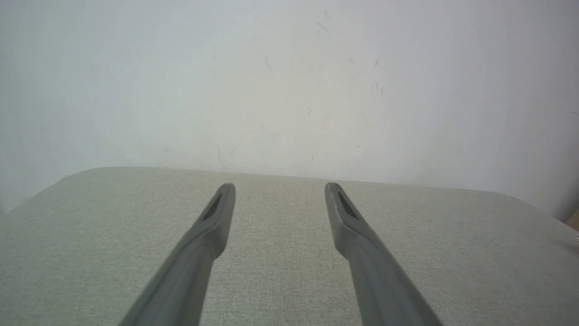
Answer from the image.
Prompt: The spot at pixel 287,97 is how far from the pale wall at 290,68? Report lengths in millimetres. Reply in plain English.
Response: I'd say 70 millimeters.

Prompt: Estimate depth: the pale wall at 290,68. Report lengths in millimetres. Reply in plain English.
Response: Approximately 544 millimeters.

Prompt: As seen in the photo, which lies farther from the camera: the spot at pixel 287,97 or the spot at pixel 240,309? Reply in plain English.
Response: The spot at pixel 287,97, I'd say.

Prompt: From this vantage point, how far off is the spot at pixel 132,285? Report lengths in millimetres. Reply in plain English.
Response: 221 millimeters from the camera.

